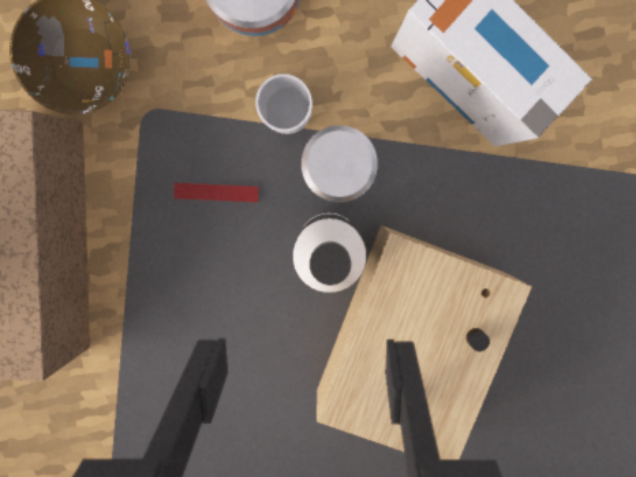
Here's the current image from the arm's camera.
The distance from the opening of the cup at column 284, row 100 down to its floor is 1.8 in.
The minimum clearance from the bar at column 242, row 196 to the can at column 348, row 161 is 1.9 in.
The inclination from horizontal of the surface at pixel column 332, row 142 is 0 deg.
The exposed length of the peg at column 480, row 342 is 0.5 in.
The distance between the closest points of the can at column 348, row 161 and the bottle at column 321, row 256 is 0.6 in.
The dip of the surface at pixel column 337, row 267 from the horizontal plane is 0 deg.
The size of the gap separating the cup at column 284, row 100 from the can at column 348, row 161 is 0.7 in.
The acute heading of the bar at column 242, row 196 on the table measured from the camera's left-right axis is 2 deg.
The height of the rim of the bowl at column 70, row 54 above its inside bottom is 1.1 in.
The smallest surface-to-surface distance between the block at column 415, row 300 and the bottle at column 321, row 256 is 0.5 in.
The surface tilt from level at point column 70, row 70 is 0 deg.
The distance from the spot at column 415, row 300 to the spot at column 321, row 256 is 4.3 in.
